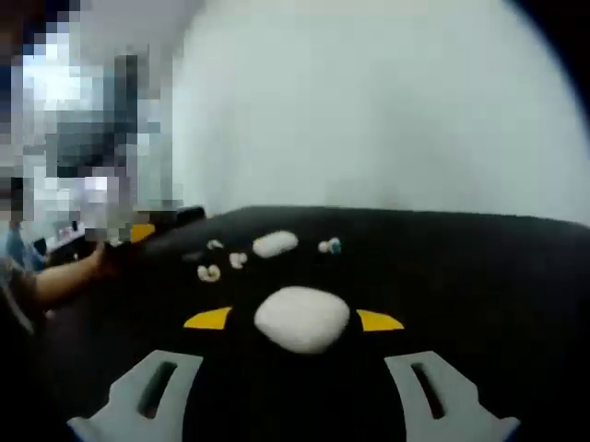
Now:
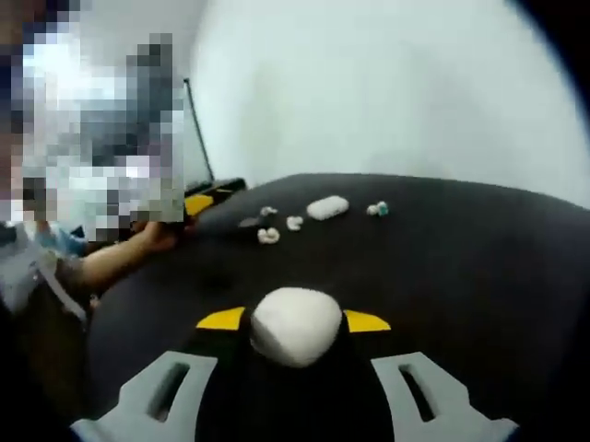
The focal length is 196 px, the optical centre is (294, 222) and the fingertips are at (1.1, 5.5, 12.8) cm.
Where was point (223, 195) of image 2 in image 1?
[165, 226]
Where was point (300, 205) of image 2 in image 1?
[246, 241]
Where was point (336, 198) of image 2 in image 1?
[284, 233]
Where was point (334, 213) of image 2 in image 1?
[280, 250]
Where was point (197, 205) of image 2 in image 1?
[141, 234]
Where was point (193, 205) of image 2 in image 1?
[137, 233]
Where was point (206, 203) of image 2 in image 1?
[149, 233]
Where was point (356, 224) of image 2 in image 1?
[305, 262]
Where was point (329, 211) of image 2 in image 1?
[275, 248]
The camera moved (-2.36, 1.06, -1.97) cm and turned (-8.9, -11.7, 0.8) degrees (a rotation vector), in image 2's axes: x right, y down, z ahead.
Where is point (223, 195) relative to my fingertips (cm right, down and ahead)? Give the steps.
In image 1: (165, 226)
Lens distortion: too large to triangulate
Depth by eye ≈ 31.7 cm
Right of the camera ≈ -12.2 cm
Down from the camera ≈ -4.5 cm
From the fingertips = (right, down, depth) - fingertips = (-12.2, -4.5, 31.7) - (1.1, 5.5, 12.8) = (-13.3, -10.0, 18.9) cm
If I closed now, would that point be between the fingertips? no
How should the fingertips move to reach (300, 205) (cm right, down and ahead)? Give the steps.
In image 1: (246, 241)
Lens distortion: small
Without the rotation = (246, 241) rotated by (8.9, 11.7, -0.8) degrees = (287, 211)
Shift in x = 287 - 300 = -13 px
Pixels from centre = 287 - 294 = -7 px
Depth = (focal length * move right - pixels from centre * move ahead) / shift = (196 * (-2.36) - (-7) * (-1.97)) / (-13) = (-462.56 - 13.79) / (-13) = -476.35 / (-13) = 36.6 cm
Right of the camera = (x - centre x) * depth / focal length = (300 - 294) * 36.6 / 196 = 1.1 cm
Down from the camera = (y - centre y) * depth / focal length = (205 - 222) * 36.6 / 196 = -3.2 cm
From the fingertips = (right, down, depth) - fingertips = (1.1, -3.2, 36.6) - (1.1, 5.5, 12.8) = (0.0, -8.7, 23.8) cm
If I closed now, would that point be between the fingertips? no
